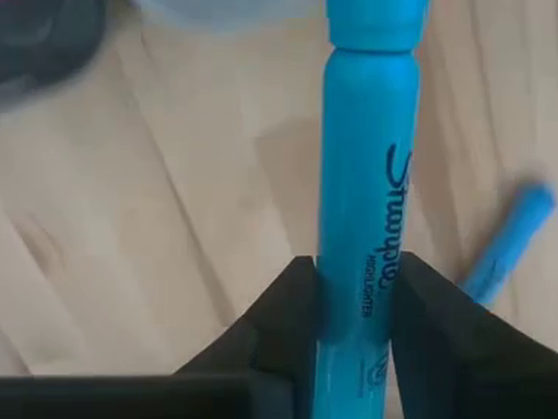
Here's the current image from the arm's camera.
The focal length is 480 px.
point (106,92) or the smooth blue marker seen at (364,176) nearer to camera the smooth blue marker seen at (364,176)
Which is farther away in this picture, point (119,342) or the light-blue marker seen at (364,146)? point (119,342)
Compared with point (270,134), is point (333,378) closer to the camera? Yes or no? yes
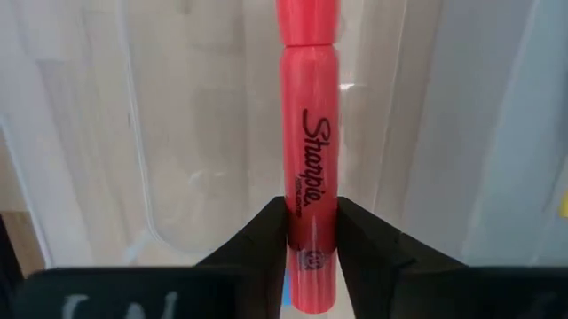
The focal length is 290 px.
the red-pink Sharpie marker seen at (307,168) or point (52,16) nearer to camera the red-pink Sharpie marker seen at (307,168)
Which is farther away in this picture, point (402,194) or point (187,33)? point (402,194)
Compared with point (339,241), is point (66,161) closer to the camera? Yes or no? no
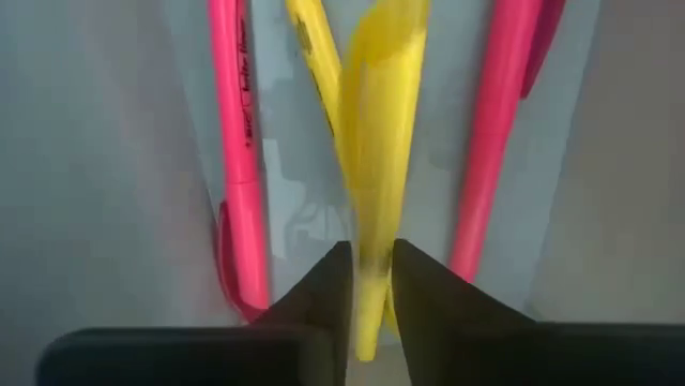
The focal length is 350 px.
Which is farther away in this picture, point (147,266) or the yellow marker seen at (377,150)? point (147,266)
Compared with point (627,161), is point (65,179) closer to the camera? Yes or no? no
